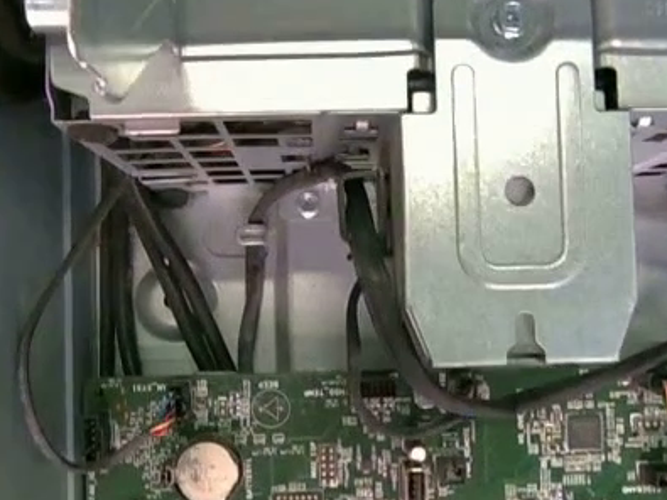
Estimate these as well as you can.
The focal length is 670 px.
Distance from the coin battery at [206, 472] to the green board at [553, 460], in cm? 11.3 cm.
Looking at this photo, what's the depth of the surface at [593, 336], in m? 0.138 m.
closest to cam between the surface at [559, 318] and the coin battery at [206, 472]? The surface at [559, 318].
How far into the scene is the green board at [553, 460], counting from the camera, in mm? 218 mm.
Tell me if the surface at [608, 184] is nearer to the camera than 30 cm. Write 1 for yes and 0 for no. 1
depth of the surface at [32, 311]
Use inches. 7.1 in.
